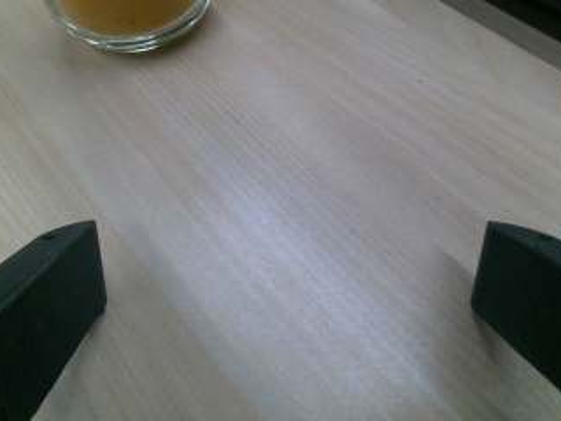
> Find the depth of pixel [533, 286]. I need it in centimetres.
~8 centimetres
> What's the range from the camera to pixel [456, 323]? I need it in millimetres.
~131 millimetres
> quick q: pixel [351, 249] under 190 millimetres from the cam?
Yes
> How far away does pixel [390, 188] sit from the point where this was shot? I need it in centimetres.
~15 centimetres
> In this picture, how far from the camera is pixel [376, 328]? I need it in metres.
~0.13 metres
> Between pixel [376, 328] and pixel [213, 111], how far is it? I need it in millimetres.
~110 millimetres
